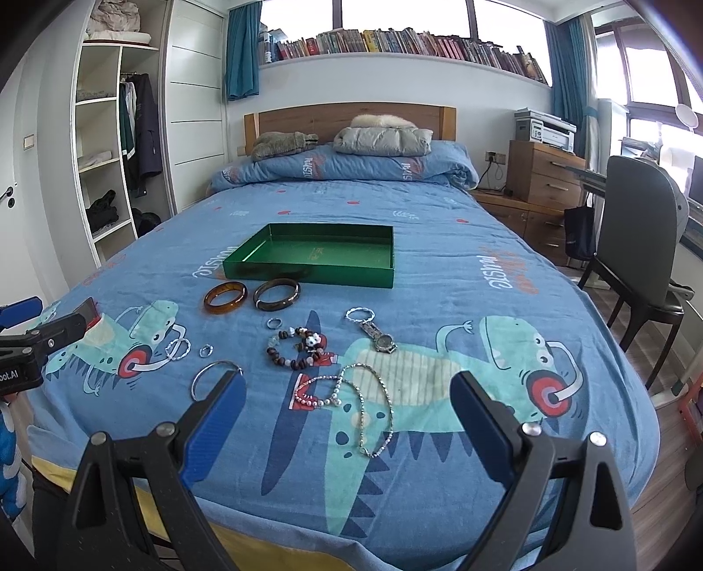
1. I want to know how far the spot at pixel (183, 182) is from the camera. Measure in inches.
56.4 in.
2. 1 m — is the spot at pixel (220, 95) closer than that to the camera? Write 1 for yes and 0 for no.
0
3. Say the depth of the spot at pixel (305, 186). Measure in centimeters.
128.5 cm.
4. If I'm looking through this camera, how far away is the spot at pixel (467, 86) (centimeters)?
135.8 cm.
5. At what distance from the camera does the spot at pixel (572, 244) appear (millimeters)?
1232 mm.
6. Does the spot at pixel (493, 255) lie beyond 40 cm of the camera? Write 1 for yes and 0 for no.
1
